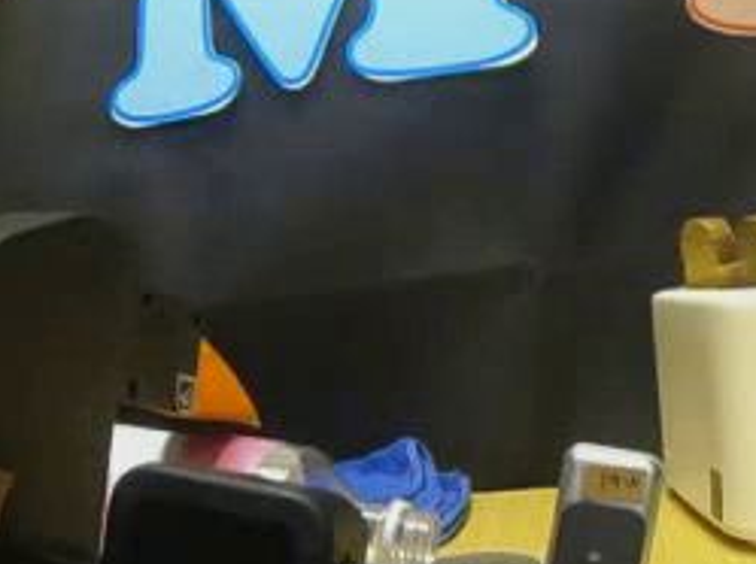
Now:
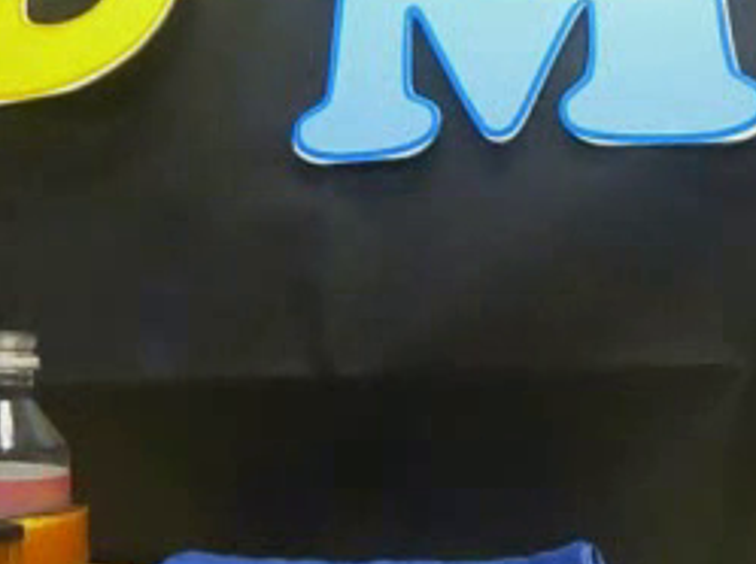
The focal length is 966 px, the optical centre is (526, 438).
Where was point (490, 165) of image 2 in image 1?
[289, 110]
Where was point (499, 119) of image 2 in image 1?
[293, 69]
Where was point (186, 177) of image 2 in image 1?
[16, 151]
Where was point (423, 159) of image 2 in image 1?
[228, 112]
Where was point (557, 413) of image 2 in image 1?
[372, 327]
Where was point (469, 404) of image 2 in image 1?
[293, 328]
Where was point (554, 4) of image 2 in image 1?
out of view
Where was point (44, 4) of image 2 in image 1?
out of view
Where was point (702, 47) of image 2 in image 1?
out of view
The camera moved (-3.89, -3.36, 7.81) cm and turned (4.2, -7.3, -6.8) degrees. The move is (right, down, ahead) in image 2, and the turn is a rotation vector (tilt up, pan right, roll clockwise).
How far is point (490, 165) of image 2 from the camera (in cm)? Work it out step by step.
In image 1: (289, 110)
Lens distortion: too large to triangulate
Estimated depth ≈ 71.0 cm
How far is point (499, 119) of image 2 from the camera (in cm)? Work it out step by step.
In image 1: (293, 69)
Lens distortion: too large to triangulate
Estimated depth ≈ 70.2 cm
